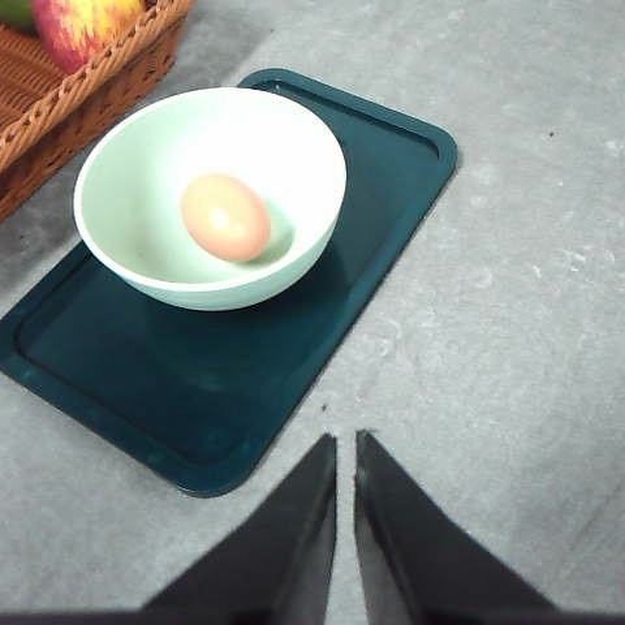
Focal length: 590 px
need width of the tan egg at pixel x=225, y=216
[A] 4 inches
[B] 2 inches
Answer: [B]
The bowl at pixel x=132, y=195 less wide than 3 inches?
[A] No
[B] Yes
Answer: [A]
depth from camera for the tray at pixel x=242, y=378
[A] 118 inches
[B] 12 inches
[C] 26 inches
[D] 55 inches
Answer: [B]
